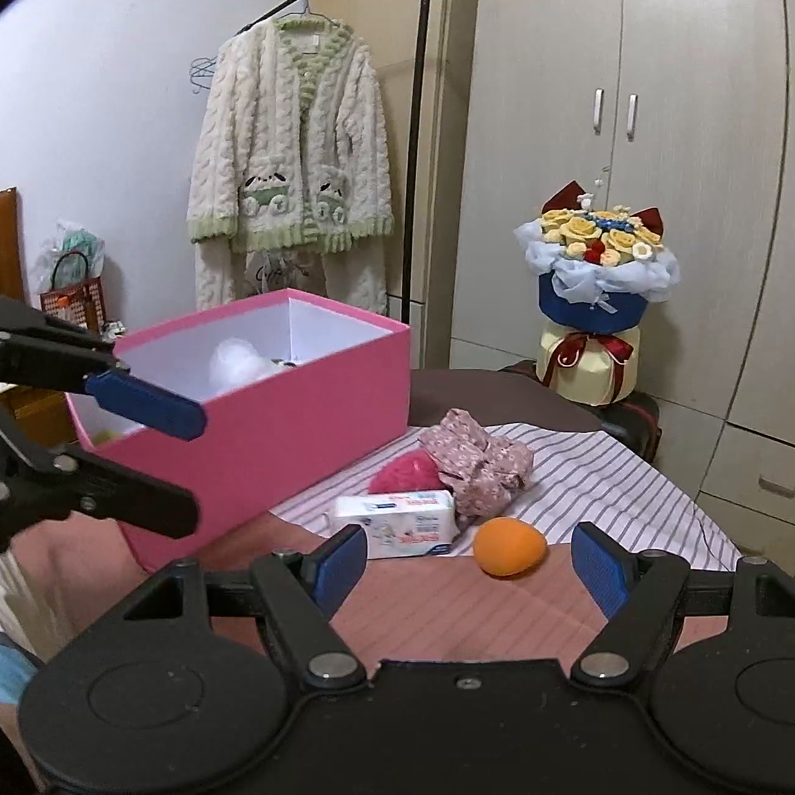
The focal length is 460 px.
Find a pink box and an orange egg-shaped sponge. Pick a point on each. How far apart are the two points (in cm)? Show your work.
Pink box: pixel (277, 434), depth ≈ 32.0 cm
Orange egg-shaped sponge: pixel (507, 546), depth ≈ 29.3 cm
Offset across the image ≈ 18.1 cm
Depth offset = 32.0 - 29.3 = 2.7 cm
Straight-line distance = √(offset across the image² + depth offset²) = √(18.1² + 2.7²) = 18.3 cm
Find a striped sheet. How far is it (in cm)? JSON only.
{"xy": [586, 476], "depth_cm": 42.5}
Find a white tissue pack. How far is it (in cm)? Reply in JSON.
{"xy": [411, 523], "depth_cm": 30.0}
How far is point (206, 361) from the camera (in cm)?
44.1
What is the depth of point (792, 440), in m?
0.814
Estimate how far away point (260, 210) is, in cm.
93.3
